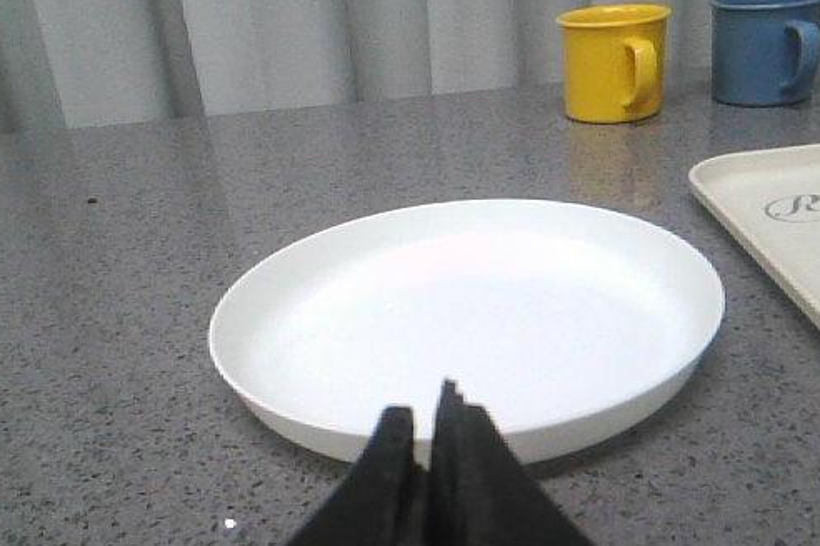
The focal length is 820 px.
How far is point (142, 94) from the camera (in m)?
0.70
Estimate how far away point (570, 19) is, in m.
0.58
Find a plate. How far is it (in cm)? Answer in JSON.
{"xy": [470, 325], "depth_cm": 31.7}
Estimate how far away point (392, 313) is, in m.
0.33
